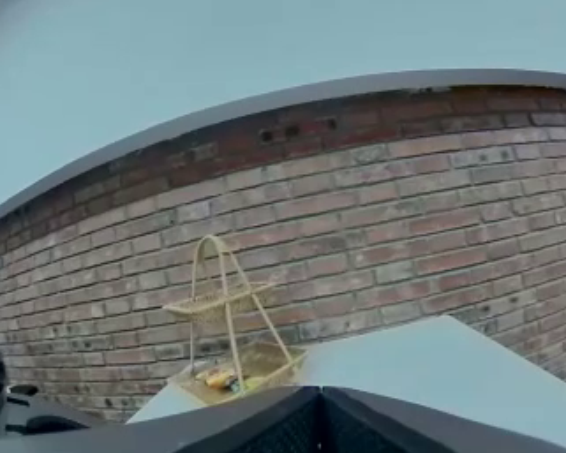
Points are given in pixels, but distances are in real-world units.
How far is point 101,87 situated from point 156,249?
21.95 inches

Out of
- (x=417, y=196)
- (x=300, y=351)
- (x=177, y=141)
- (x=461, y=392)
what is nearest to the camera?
(x=461, y=392)

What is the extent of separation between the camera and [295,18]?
674mm

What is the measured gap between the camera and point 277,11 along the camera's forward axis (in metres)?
0.684

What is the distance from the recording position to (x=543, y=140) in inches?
25.60

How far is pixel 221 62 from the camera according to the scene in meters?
0.695

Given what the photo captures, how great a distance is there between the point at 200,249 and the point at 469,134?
0.837 meters

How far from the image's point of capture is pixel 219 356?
76.1 cm

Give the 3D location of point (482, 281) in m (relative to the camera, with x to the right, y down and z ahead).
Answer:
(0.594, 0.153, 0.656)

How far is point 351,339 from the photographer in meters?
0.682

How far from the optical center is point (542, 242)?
0.629m

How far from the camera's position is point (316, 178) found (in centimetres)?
76.0

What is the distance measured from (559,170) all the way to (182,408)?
131.3 centimetres

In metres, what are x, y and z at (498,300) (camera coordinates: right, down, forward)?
(0.657, 0.215, 0.642)

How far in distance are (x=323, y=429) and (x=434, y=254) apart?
2.396 ft

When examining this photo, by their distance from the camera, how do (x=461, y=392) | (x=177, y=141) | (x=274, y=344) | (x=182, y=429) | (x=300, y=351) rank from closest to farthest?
(x=182, y=429) < (x=461, y=392) < (x=300, y=351) < (x=274, y=344) < (x=177, y=141)

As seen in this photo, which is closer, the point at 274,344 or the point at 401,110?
the point at 274,344

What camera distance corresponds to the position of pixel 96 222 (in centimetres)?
87.2

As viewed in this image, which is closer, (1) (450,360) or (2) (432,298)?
(1) (450,360)

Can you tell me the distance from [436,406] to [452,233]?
0.527 meters

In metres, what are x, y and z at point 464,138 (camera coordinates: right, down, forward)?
(0.545, -0.287, 0.699)

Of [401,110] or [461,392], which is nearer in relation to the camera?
[461,392]

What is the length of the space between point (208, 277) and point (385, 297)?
0.522m
